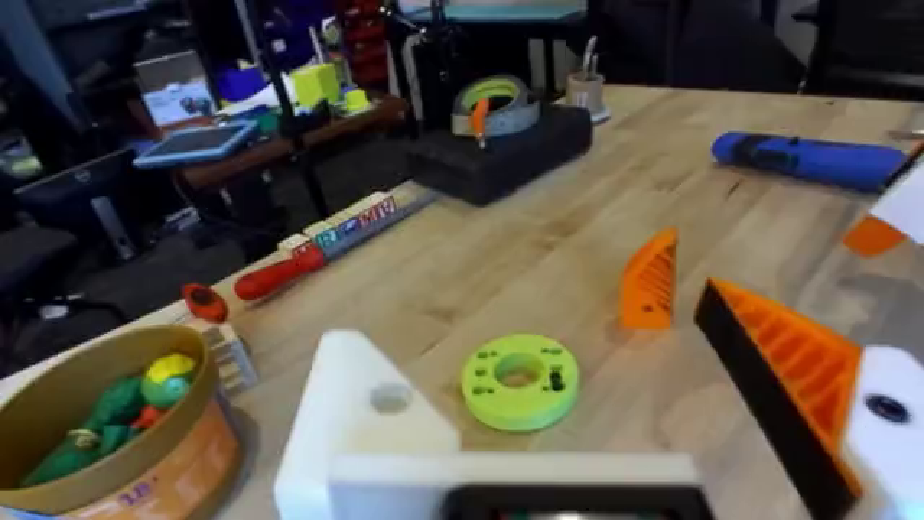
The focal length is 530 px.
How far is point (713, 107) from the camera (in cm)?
85.5
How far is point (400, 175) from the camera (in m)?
3.092
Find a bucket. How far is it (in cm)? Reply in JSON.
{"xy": [107, 419], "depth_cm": 36.4}
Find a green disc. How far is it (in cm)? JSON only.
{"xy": [521, 379], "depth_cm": 41.9}
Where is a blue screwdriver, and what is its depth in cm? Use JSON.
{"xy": [809, 156], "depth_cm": 58.5}
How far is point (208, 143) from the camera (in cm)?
150.4
